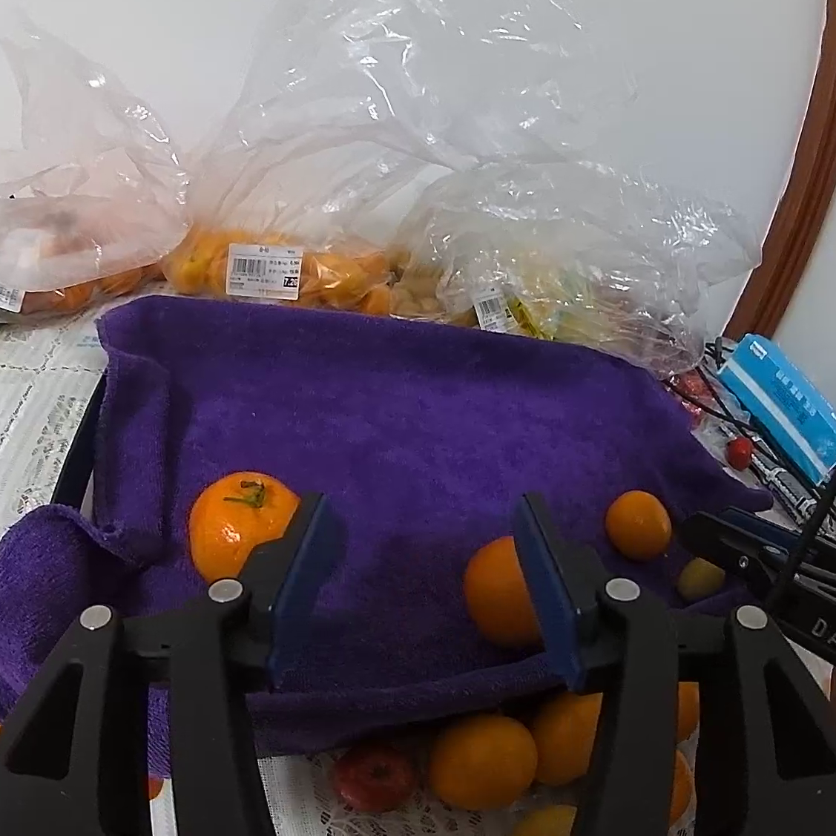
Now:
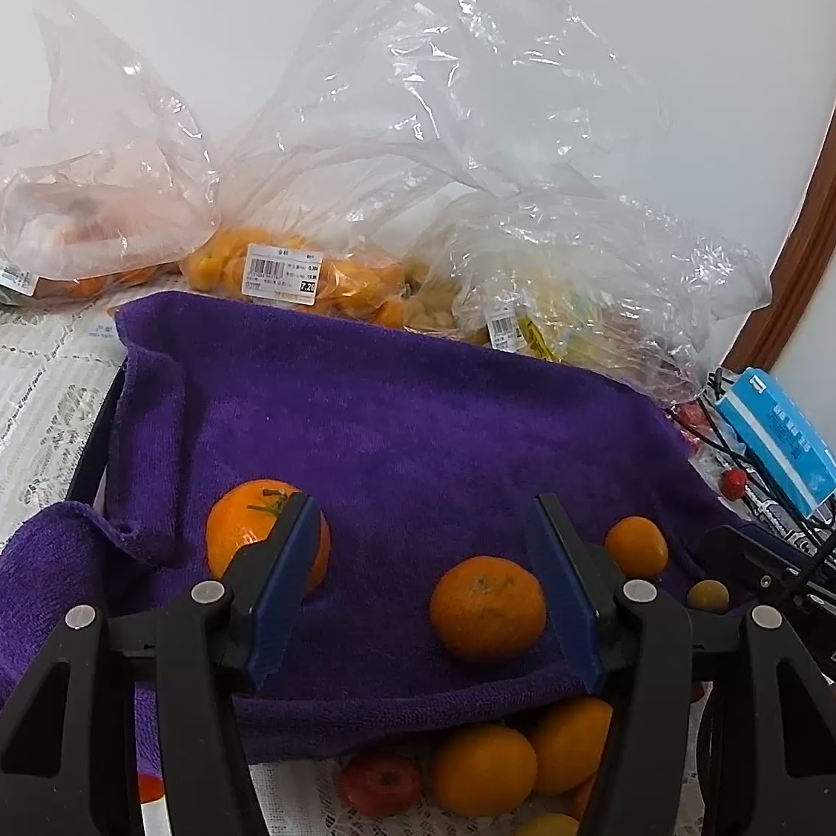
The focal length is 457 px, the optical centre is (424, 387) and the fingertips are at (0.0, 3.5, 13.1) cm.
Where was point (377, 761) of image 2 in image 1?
[368, 754]
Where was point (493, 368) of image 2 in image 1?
[483, 349]
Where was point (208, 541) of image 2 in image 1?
[191, 537]
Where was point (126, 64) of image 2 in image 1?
[91, 77]
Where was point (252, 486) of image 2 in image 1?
[231, 479]
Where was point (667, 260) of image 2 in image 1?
[647, 224]
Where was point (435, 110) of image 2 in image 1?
[390, 89]
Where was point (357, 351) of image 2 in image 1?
[342, 342]
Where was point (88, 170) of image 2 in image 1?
[64, 184]
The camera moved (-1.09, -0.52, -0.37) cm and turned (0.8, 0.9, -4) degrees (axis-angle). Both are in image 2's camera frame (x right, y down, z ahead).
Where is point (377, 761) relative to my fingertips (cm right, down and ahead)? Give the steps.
In image 1: (368, 754)
Lens distortion: too large to triangulate
Estimated depth ≈ 10.0 cm
Right of the camera ≈ -1.4 cm
Down from the camera ≈ 10.9 cm
Offset = (right, down, depth) - fingertips = (-1.4, 10.9, 10.0) - (0.0, 3.5, 13.1) = (-1.4, 7.4, -3.1) cm
Is that point where the fingertips would close? no
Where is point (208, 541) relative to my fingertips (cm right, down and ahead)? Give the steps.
In image 1: (191, 537)
Lens distortion: too large to triangulate
Estimated depth ≈ 13.1 cm
Right of the camera ≈ -7.0 cm
Down from the camera ≈ 5.0 cm
Offset = (right, down, depth) - fingertips = (-7.0, 5.0, 13.1) - (0.0, 3.5, 13.1) = (-7.0, 1.5, 0.0) cm
Is that point where the fingertips would close? no
